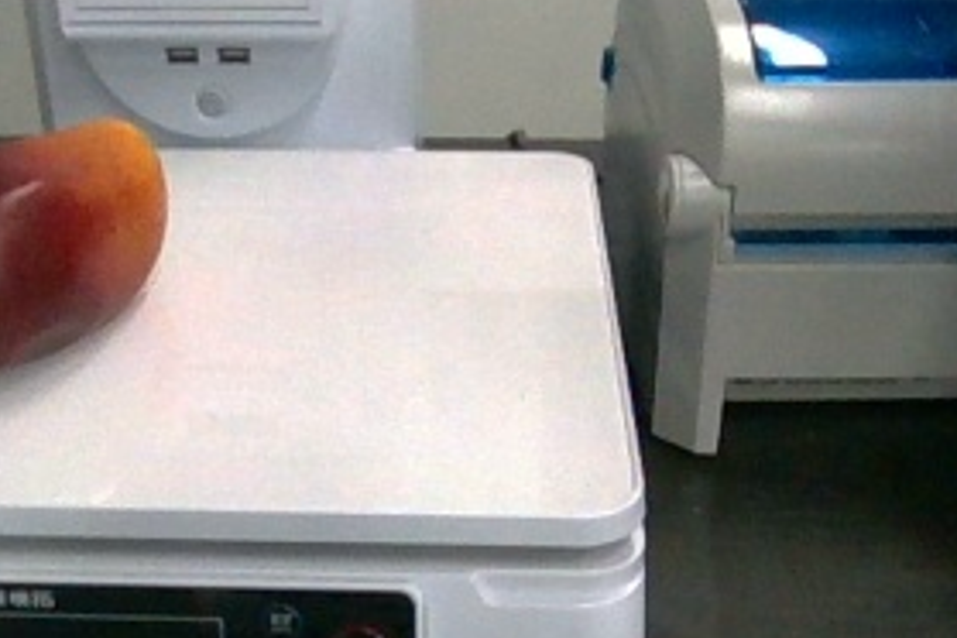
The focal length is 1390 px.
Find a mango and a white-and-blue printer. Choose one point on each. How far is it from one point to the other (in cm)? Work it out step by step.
Mango: pixel (25, 245), depth: about 40.2 cm
White-and-blue printer: pixel (890, 183), depth: about 49.1 cm
Difference in the image plane: about 28.1 cm
Depth difference = 49.1 - 40.2 = 8.9 cm
Straight-line distance = sqrt(difference in the image plane^2 + depth difference^2) = sqrt(28.1^2 + 8.9^2) = 29.5 cm
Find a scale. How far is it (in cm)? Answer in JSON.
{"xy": [306, 375], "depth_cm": 42.6}
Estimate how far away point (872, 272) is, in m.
0.509
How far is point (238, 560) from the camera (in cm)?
36.7
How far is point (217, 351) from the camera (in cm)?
44.0
